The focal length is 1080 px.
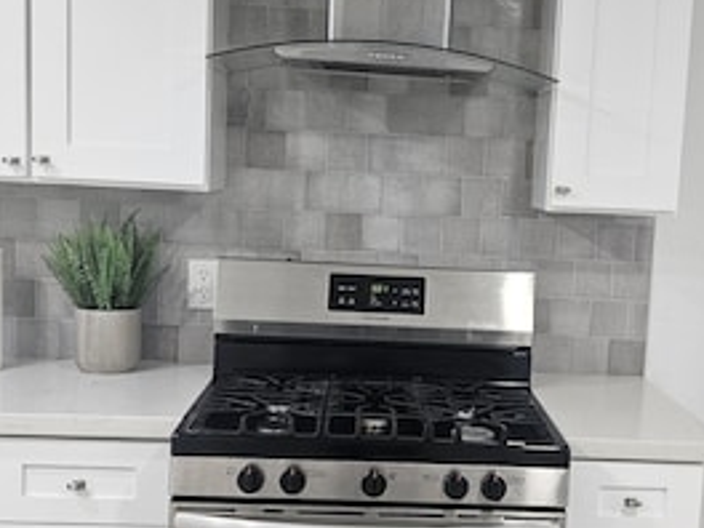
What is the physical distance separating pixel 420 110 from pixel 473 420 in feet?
3.12

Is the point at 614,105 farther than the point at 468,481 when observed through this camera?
Yes

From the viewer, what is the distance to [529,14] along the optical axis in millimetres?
2835

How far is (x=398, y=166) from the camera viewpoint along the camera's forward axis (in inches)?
113

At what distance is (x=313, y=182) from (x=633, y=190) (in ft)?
2.78

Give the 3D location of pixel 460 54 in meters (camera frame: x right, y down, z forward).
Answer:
(0.25, -0.47, 2.41)

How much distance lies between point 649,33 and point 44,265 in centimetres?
166

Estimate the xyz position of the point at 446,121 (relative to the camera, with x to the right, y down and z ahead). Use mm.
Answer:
(256, -377, 2862)

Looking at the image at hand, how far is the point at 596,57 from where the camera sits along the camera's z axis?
8.34 feet

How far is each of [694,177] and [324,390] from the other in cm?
118

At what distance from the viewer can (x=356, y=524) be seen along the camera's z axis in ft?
6.92

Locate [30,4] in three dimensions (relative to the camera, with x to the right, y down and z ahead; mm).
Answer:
(-725, -591, 2573)

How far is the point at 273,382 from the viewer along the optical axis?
8.54ft

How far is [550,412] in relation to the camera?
247 cm

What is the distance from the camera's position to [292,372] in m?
2.70

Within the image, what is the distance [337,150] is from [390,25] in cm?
46

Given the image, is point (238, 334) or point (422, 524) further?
point (238, 334)

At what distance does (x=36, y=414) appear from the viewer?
2.30 metres

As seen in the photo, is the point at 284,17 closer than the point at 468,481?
No

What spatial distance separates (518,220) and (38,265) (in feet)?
4.17

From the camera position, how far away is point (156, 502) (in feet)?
7.57
